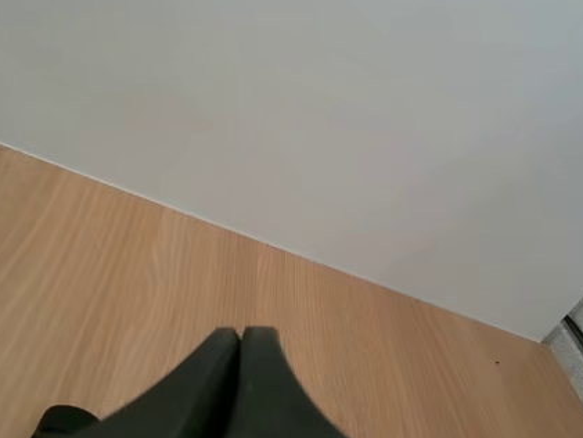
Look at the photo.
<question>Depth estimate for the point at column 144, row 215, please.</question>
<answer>About 16.7 in from the camera.</answer>
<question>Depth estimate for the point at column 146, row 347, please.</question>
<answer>About 12.7 in from the camera.</answer>
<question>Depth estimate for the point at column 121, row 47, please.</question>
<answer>About 14.6 in from the camera.</answer>
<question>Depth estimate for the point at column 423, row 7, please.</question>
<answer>About 14.1 in from the camera.</answer>
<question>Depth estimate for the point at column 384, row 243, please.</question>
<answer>About 18.7 in from the camera.</answer>
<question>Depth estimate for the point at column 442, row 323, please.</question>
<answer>About 19.7 in from the camera.</answer>
